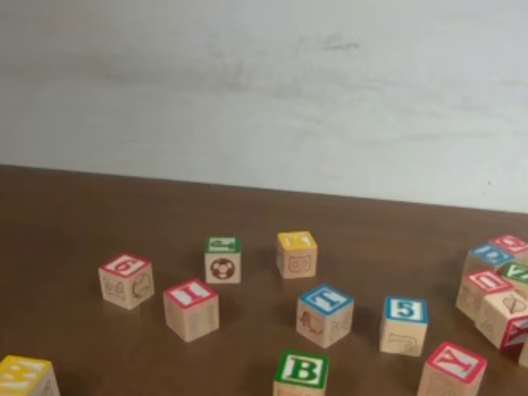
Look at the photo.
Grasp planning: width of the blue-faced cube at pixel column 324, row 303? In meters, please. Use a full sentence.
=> The blue-faced cube at pixel column 324, row 303 is roughly 0.044 m across.
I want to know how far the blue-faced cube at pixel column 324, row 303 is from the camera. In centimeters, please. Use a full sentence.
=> The blue-faced cube at pixel column 324, row 303 appears at a camera distance of 37.4 cm.
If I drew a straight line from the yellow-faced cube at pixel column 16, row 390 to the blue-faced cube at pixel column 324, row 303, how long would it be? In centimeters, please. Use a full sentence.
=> The yellow-faced cube at pixel column 16, row 390 and the blue-faced cube at pixel column 324, row 303 are 20.2 cm apart.
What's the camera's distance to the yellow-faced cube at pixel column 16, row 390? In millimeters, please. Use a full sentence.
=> Measured from the camera, the yellow-faced cube at pixel column 16, row 390 is 287 mm away.
